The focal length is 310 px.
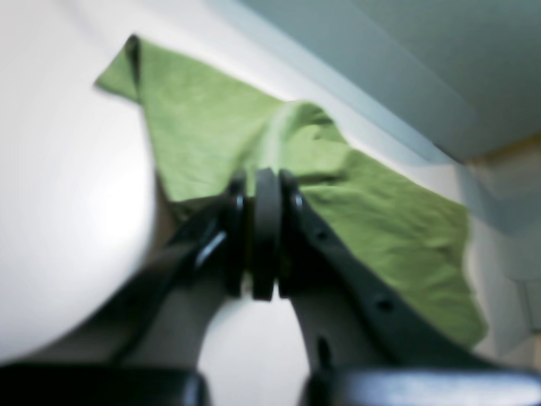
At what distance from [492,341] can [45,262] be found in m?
0.67

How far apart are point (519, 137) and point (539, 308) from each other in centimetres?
34.4

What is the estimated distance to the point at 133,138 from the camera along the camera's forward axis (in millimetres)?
295

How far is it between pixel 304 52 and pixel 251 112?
0.21 meters

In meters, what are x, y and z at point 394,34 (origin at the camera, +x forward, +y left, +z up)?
(0.474, -0.188, 0.256)

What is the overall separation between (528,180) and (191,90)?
0.75 meters

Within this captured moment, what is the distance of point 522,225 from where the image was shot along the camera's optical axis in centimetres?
68.0

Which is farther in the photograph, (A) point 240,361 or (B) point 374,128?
(B) point 374,128

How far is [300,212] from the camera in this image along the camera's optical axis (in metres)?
0.10

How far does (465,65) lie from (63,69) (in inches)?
22.26

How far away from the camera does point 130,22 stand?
35.0 cm

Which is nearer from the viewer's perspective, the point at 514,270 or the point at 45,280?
the point at 45,280

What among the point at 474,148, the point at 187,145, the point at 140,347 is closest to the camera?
the point at 140,347

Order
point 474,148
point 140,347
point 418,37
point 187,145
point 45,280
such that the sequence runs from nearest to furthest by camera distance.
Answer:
point 140,347
point 45,280
point 187,145
point 418,37
point 474,148

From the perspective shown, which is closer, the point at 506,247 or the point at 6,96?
the point at 6,96

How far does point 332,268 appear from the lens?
2.86 inches

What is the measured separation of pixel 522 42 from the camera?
465 mm

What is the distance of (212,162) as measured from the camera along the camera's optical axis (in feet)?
1.04

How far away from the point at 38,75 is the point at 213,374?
0.31 meters

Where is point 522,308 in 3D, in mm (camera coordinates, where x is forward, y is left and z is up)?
(641, -514, -217)

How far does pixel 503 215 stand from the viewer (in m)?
0.71

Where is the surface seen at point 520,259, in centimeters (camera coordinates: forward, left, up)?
(66.8, -53.1, -12.1)

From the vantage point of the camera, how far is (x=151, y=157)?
297mm
